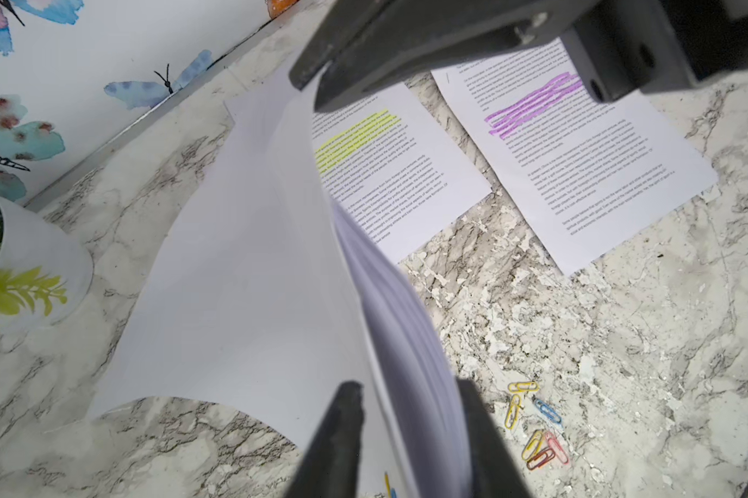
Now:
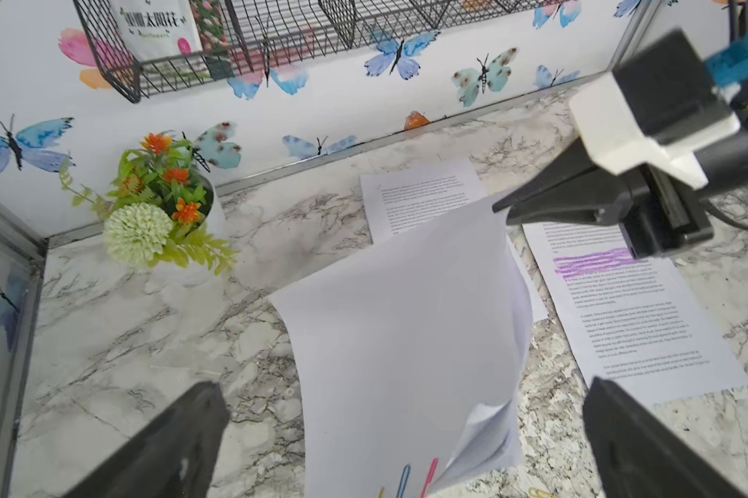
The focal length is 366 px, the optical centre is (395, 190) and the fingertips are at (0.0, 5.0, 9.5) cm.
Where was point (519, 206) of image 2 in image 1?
[342, 62]
